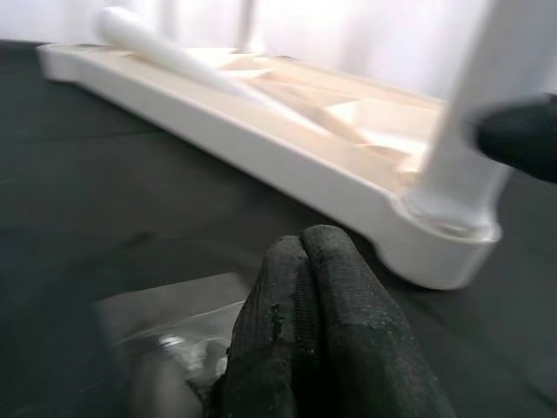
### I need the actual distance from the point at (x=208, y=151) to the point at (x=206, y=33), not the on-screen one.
50.1 cm.

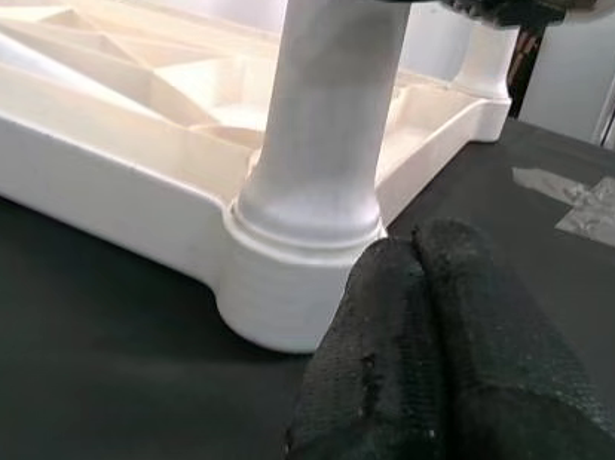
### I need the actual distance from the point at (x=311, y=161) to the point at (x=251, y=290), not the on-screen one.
5.1 cm.

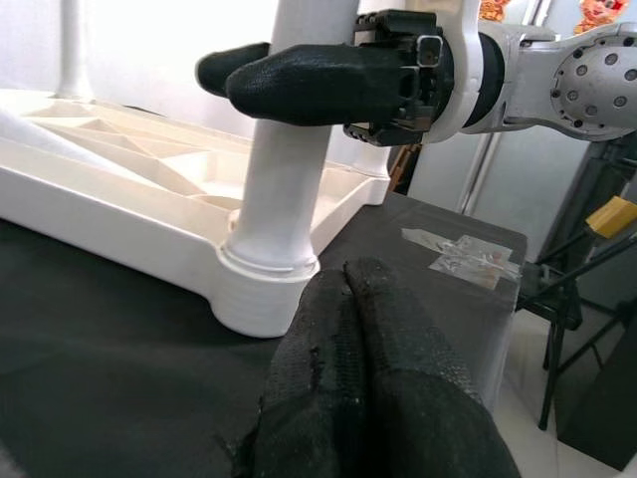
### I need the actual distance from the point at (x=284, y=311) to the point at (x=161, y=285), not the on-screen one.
8.0 cm.

